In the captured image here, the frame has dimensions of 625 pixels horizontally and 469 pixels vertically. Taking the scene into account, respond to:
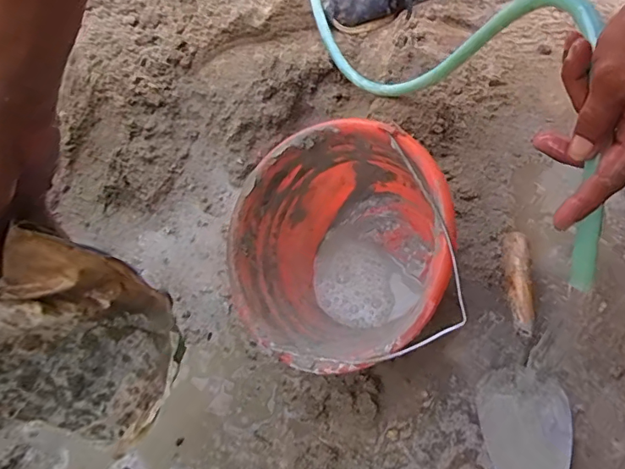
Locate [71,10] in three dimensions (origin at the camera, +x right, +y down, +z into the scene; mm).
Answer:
(-154, -146, 333)

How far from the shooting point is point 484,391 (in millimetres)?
520

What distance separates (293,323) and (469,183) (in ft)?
0.988

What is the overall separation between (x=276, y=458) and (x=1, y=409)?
303mm

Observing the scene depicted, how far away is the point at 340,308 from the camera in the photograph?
0.604 meters

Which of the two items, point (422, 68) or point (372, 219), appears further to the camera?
point (422, 68)

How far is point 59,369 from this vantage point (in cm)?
41.6

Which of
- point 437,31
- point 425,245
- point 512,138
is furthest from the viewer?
point 437,31

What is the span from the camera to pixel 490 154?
0.668m

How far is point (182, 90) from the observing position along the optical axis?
0.861 m

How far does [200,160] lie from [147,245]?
0.158 metres

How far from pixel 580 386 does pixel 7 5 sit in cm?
58.8

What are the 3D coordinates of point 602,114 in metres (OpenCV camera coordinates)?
(0.196, -0.081, 0.309)

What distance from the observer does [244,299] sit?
528 millimetres

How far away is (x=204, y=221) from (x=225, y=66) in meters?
0.269

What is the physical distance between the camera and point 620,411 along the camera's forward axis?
0.488m

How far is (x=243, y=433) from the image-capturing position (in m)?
0.644

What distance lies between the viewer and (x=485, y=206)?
63.1 cm

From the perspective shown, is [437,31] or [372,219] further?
[437,31]

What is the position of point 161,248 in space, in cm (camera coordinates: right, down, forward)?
(-22.5, 1.8, 79.2)

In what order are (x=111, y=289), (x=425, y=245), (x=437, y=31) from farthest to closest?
(x=437, y=31)
(x=425, y=245)
(x=111, y=289)

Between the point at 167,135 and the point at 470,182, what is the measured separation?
0.492 metres

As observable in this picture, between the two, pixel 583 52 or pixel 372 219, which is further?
pixel 372 219
